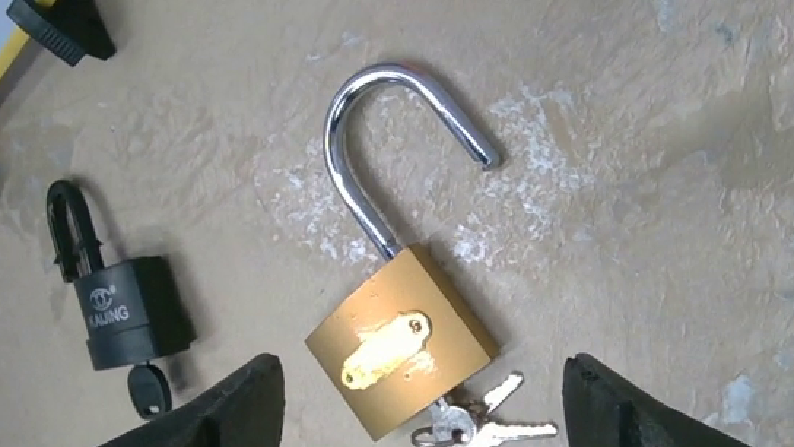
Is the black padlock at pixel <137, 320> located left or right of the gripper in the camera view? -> left
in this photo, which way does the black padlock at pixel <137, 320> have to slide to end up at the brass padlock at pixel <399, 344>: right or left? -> right
